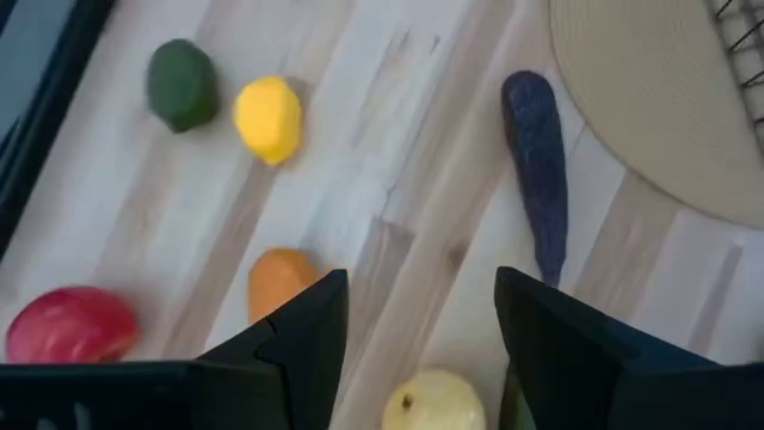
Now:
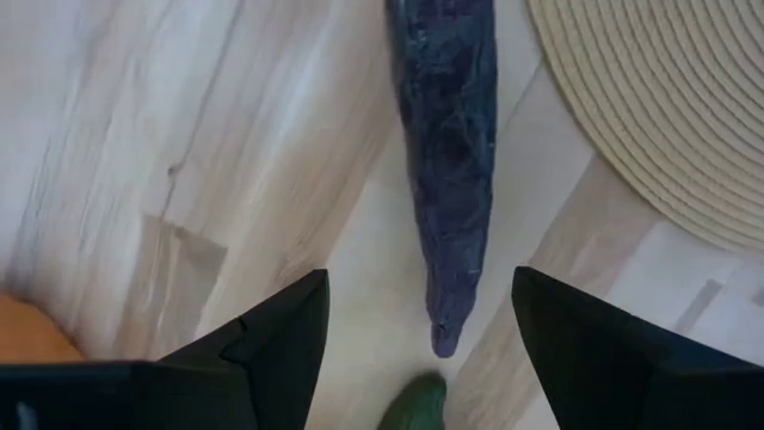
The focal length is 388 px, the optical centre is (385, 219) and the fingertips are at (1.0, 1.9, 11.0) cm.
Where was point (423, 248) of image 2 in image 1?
[531, 222]
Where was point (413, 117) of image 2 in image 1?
[519, 148]
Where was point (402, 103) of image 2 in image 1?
[512, 142]
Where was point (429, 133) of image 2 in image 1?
[528, 155]
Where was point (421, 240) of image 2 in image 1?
[529, 220]
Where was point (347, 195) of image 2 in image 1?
[484, 198]
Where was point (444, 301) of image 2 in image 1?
[548, 252]
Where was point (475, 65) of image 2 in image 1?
[549, 121]
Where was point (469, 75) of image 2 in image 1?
[545, 127]
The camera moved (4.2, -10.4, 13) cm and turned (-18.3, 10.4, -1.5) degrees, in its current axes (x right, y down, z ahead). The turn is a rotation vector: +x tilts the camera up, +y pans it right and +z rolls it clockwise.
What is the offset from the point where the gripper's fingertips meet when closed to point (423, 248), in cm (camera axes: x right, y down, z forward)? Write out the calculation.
In image 1: (531, 222)
Lens distortion: small
With the camera's turn undone = (531, 222) rotated by (18.3, -10.4, 1.5) degrees = (461, 100)
Shift in y = 100 - 248 = -148 px
Pixels from centre = 100 - 219 = -119 px
Depth = (focal length * move down - pixels from centre * move ahead) / shift = (388 * (-10.4) - (-119) * 13) / (-148) = (-4035.2 - (-1547)) / (-148) = -2488.2 / (-148) = 16.8 cm
Right of the camera = (x - centre x) * depth / focal length = (423 - 385) * 16.8 / 388 = 1.6 cm
Down from the camera = (y - centre y) * depth / focal length = (248 - 219) * 16.8 / 388 = 1.3 cm
From the fingertips = (right, down, depth) - fingertips = (1.6, 1.3, 16.8) - (1.0, 1.9, 11.0) = (0.6, -0.6, 5.8) cm
Between the fingers? no
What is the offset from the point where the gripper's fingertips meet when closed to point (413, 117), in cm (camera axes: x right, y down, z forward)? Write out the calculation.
In image 1: (519, 148)
Lens distortion: small
With the camera's turn undone = (519, 148) rotated by (18.3, -10.4, 1.5) degrees = (458, 17)
Shift in y = 17 - 117 = -100 px
Pixels from centre = 17 - 219 = -202 px
Depth = (focal length * move down - pixels from centre * move ahead) / shift = (388 * (-10.4) - (-202) * 13) / (-100) = (-4035.2 - (-2626)) / (-100) = -1409.2 / (-100) = 14.1 cm
Right of the camera = (x - centre x) * depth / focal length = (413 - 385) * 14.1 / 388 = 1.0 cm
Down from the camera = (y - centre y) * depth / focal length = (117 - 219) * 14.1 / 388 = -3.7 cm
From the fingertips = (right, down, depth) - fingertips = (1.0, -3.7, 14.1) - (1.0, 1.9, 11.0) = (0.0, -5.6, 3.1) cm
Between the fingers? no
